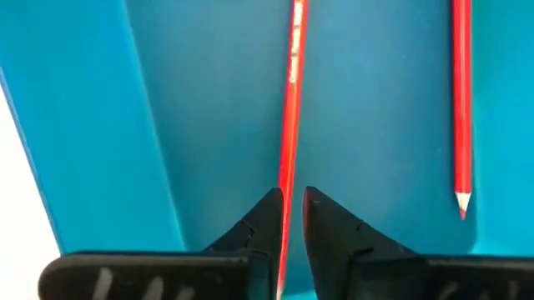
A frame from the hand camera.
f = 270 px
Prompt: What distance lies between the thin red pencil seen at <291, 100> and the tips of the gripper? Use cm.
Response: 4.9 centimeters

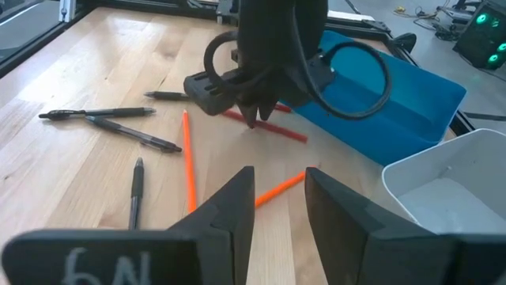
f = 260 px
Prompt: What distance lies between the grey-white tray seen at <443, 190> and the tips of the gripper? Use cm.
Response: 31.9 centimeters

